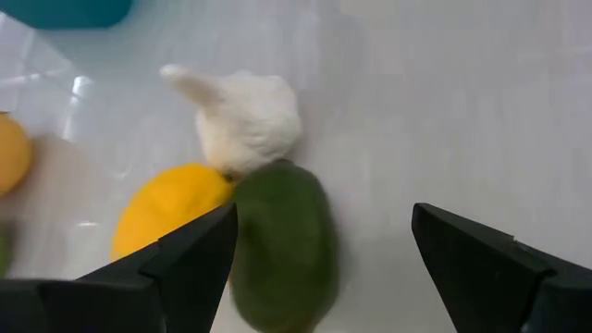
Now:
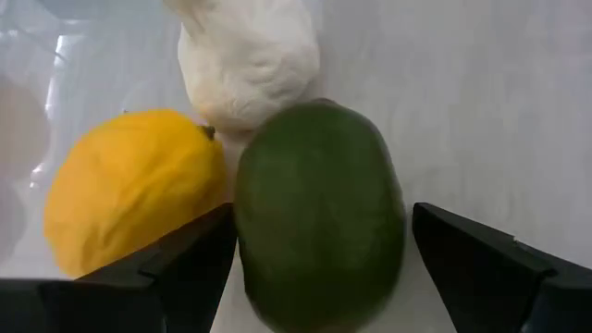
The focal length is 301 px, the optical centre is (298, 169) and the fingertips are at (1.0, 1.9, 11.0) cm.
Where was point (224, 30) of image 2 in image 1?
[230, 114]
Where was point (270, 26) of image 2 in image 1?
[261, 107]
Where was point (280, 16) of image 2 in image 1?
[269, 99]
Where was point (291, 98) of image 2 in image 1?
[280, 155]
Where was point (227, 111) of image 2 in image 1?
[233, 166]
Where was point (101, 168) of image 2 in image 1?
[156, 212]
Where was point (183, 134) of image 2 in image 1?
[210, 183]
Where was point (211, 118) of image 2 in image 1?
[222, 171]
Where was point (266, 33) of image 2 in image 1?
[259, 114]
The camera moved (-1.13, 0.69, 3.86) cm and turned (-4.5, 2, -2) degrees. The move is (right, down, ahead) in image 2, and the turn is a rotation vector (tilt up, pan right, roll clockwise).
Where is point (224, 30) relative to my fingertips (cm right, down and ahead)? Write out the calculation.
In image 1: (230, 114)
Lens distortion: small
With the camera's turn undone = (230, 114) rotated by (4.5, -2, 2) degrees = (220, 86)
Parallax in y = 86 − 30 = 56 px
Pixels from centre = 86 − 169 = -83 px
Depth = (focal length × move down − pixels from centre × move ahead) ÷ parallax = (301 × 0.69 − (-83) × 3.86) ÷ 56 = (207.69 − (-320.38)) ÷ 56 = 528.07 ÷ 56 = 9.4 cm
Right of the camera = (x − centre x) × depth ÷ focal length = (224 − 298) × 9.4 ÷ 301 = -2.3 cm
Down from the camera = (y − centre y) × depth ÷ focal length = (30 − 169) × 9.4 ÷ 301 = -4.3 cm
Offset = (right, down, depth) − fingertips = (-2.3, -4.3, 9.4) − (1.0, 1.9, 11.0) = (-3.3, -6.2, -1.6) cm
Between the fingers? no
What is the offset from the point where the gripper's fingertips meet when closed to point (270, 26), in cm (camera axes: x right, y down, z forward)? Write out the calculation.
In image 1: (261, 107)
Lens distortion: small
With the camera's turn undone = (261, 107) rotated by (4.5, -2, 2) degrees = (252, 80)
Parallax in y = 80 − 26 = 54 px
Pixels from centre = 80 − 169 = -89 px
Depth = (focal length × move down − pixels from centre × move ahead) ÷ parallax = (301 × 0.69 − (-89) × 3.86) ÷ 54 = (207.69 − (-343.54)) ÷ 54 = 551.23 ÷ 54 = 10.2 cm
Right of the camera = (x − centre x) × depth ÷ focal length = (270 − 298) × 10.2 ÷ 301 = -0.9 cm
Down from the camera = (y − centre y) × depth ÷ focal length = (26 − 169) × 10.2 ÷ 301 = -4.8 cm
Offset = (right, down, depth) − fingertips = (-0.9, -4.8, 10.2) − (1.0, 1.9, 11.0) = (-1.9, -6.7, -0.8) cm
Between the fingers? no
